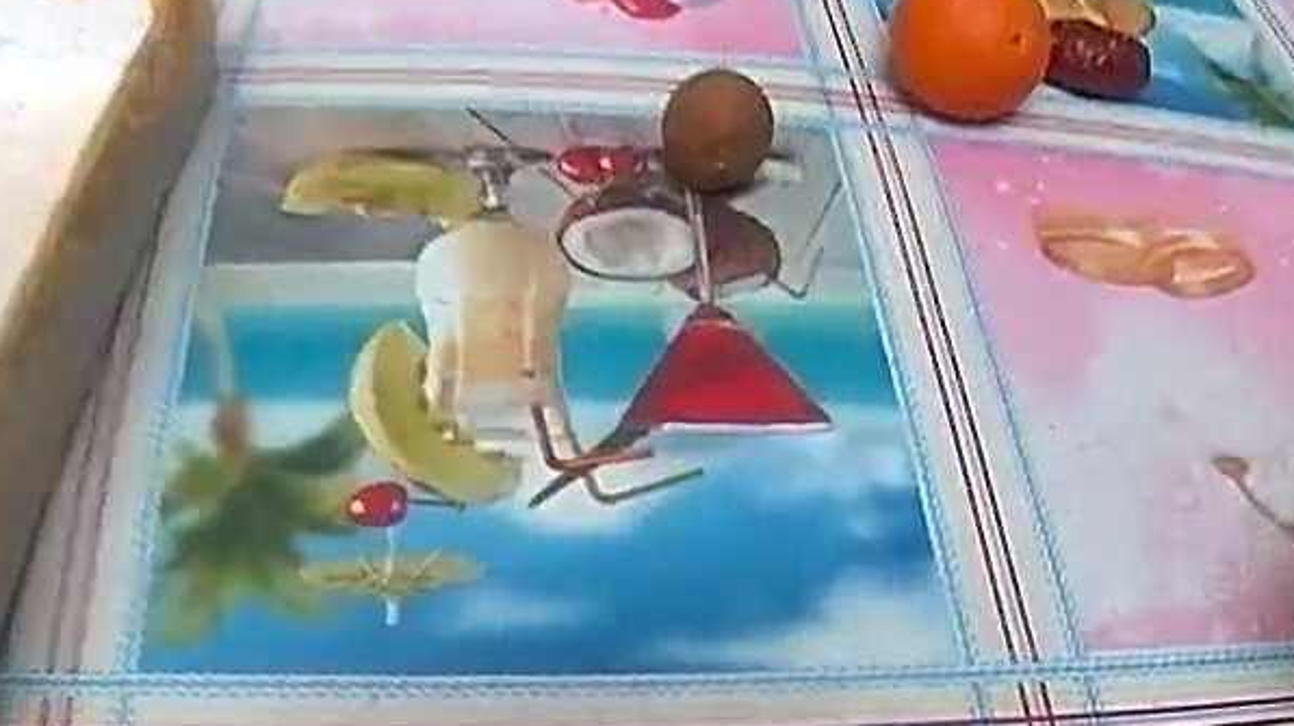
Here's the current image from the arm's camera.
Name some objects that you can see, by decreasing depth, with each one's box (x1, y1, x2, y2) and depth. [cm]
dark dried fruit: [1047, 20, 1151, 102], 29.5 cm
dark dried fruit: [659, 69, 776, 195], 24.2 cm

